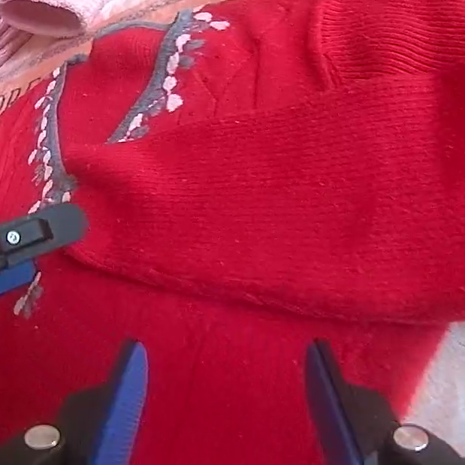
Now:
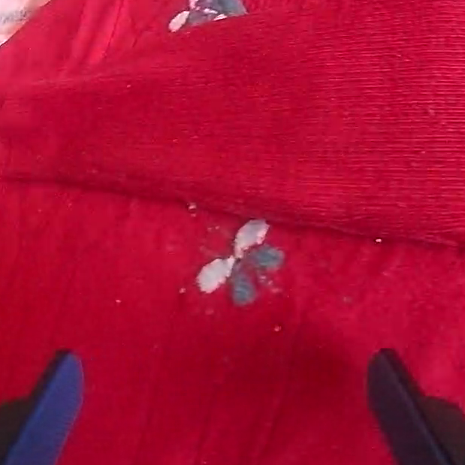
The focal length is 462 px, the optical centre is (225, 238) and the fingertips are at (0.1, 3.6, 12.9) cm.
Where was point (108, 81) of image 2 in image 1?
[2, 206]
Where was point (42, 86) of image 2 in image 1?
out of view
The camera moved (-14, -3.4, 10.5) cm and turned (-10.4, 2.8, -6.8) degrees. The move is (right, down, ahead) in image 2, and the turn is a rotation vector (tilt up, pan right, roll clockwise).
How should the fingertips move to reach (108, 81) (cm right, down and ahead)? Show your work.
Match in image 1: (2, 206)
Lens distortion: too large to triangulate
Depth ≈ 21.1 cm
Right of the camera ≈ -5.7 cm
Down from the camera ≈ -7.7 cm
From the fingertips = (right, down, depth) - fingertips = (-5.7, -7.7, 21.1) - (0.1, 3.6, 12.9) = (-5.8, -11.3, 8.2) cm
Would closing now pinch that exact spot? no
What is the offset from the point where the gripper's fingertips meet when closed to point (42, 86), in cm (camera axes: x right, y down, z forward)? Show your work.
Match in image 1: out of view, so can't triangulate
Depth ≈ 23.6 cm
Right of the camera ≈ -10.4 cm
Down from the camera ≈ -8.6 cm
From the fingertips = (right, down, depth) - fingertips = (-10.4, -8.6, 23.6) - (0.1, 3.6, 12.9) = (-10.5, -12.2, 10.7) cm
Would closing now pinch that exact spot? no
